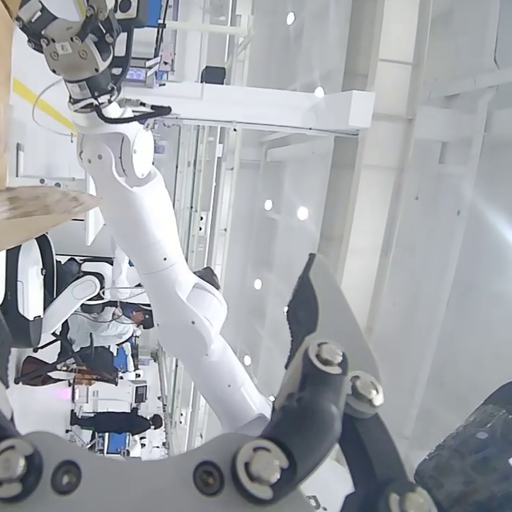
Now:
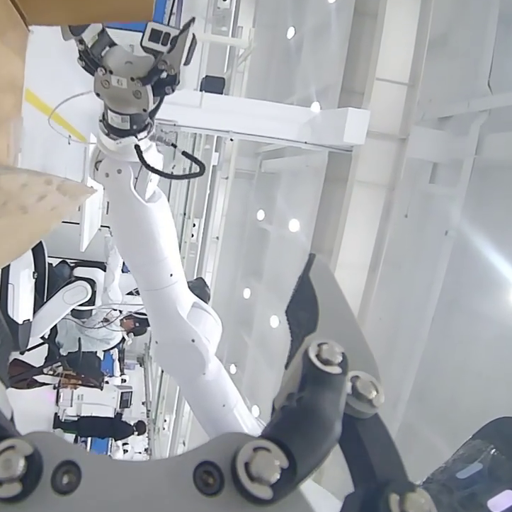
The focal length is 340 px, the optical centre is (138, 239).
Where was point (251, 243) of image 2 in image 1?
[259, 233]
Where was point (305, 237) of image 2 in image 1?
[314, 225]
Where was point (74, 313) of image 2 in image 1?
[83, 308]
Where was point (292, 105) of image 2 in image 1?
[295, 92]
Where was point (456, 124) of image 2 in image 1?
[463, 102]
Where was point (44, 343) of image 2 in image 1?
[56, 339]
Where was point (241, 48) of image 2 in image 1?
[241, 36]
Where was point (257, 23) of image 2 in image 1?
[256, 11]
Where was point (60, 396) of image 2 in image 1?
[76, 392]
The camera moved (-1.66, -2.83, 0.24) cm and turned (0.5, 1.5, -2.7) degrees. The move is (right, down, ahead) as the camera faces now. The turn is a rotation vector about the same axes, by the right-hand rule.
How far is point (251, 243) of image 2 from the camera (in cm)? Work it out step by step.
Same point in image 1: (259, 233)
Lens distortion: small
Without the rotation = (259, 233) rotated by (-0.5, -1.5, 2.7) degrees = (249, 241)
Parallax in x = 249 - 251 = -2 px, too small to triangulate
Depth ≈ 739.4 cm
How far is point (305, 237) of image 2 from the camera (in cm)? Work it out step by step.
Same point in image 1: (314, 225)
Lens distortion: small
Without the rotation = (314, 225) rotated by (-0.5, -1.5, 2.7) degrees = (303, 236)
Parallax in x = 303 - 305 = -2 px, too small to triangulate
Depth ≈ 645.8 cm
